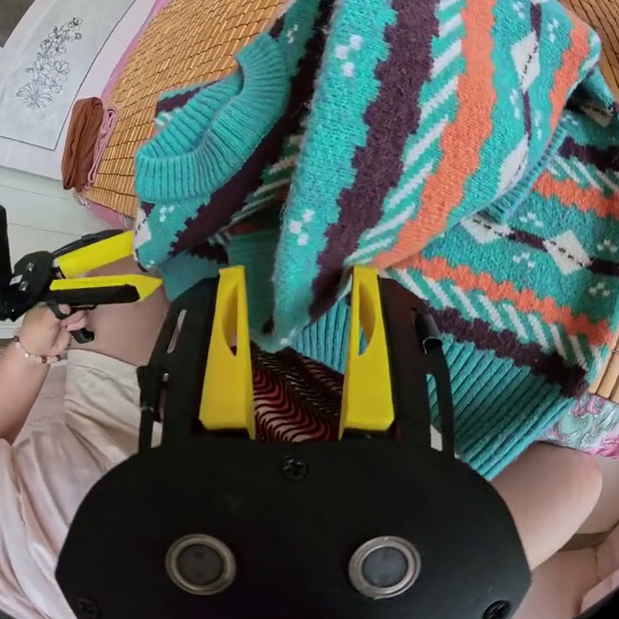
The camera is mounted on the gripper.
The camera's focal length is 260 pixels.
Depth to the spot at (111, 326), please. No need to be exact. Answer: 336 millimetres
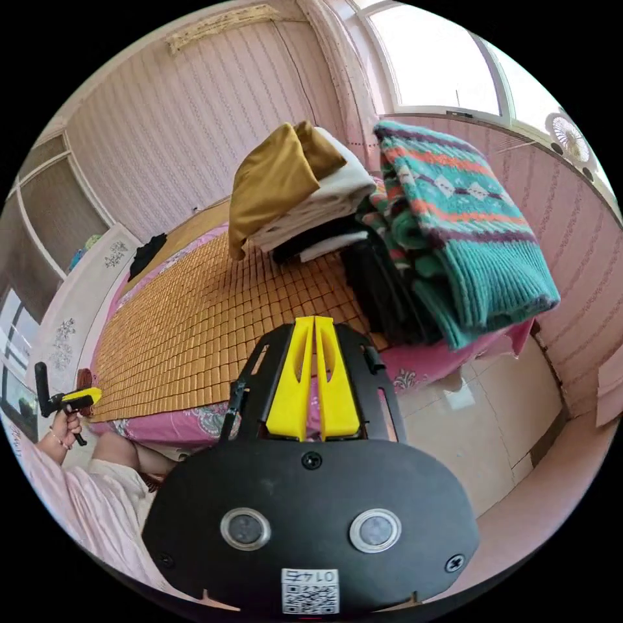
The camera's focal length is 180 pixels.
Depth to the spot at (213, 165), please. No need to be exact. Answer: 1252 millimetres
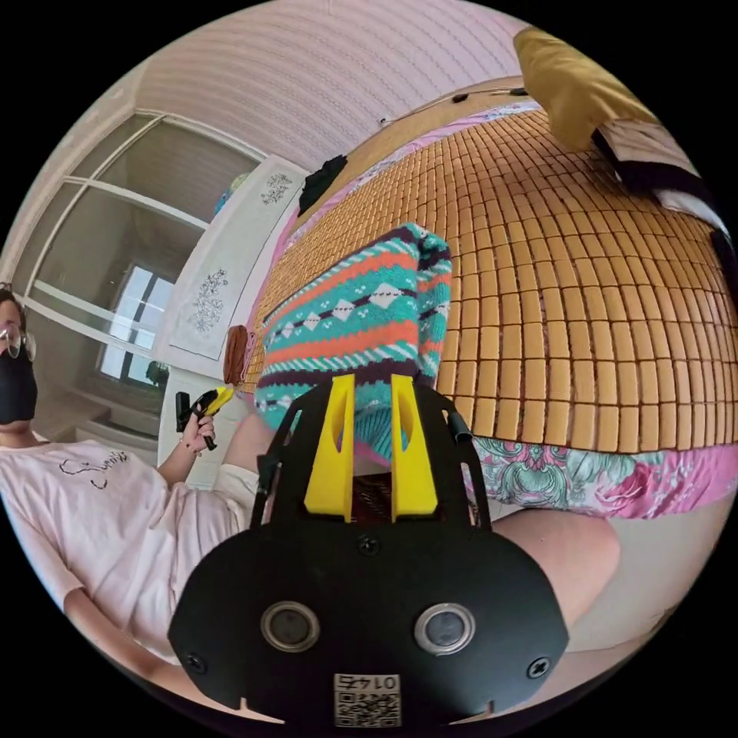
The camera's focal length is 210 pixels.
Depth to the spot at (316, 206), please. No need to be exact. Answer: 1060 millimetres
